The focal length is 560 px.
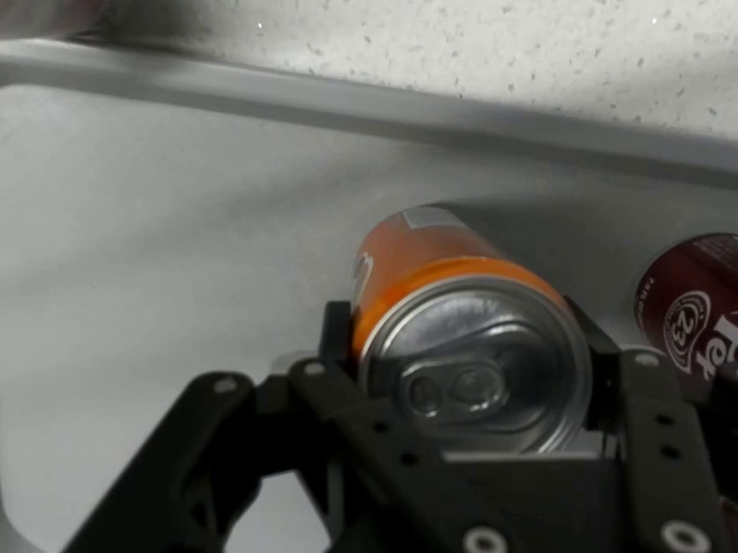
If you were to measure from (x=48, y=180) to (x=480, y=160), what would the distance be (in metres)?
0.180

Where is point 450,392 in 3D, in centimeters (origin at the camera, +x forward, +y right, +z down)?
(13.0, 1.9, 2.7)

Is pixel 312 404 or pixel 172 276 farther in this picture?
pixel 172 276

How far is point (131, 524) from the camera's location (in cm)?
8.1

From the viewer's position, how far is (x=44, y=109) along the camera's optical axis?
0.220 meters

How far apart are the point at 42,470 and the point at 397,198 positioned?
0.790 ft

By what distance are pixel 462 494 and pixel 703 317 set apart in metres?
0.165

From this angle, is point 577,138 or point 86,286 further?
point 86,286

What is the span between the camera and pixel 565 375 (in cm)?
13.1

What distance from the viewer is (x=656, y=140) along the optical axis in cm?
22.2

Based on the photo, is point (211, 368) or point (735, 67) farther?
point (211, 368)

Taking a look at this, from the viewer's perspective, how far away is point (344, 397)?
0.365 ft

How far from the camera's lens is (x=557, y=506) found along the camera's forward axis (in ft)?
0.289

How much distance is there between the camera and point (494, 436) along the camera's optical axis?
0.435ft

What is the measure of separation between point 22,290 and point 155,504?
0.699 ft

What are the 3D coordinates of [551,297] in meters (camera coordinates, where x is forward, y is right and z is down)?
(0.129, 0.041, 0.005)

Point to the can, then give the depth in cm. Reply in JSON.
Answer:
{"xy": [436, 242], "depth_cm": 15.4}

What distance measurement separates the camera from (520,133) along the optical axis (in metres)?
0.221
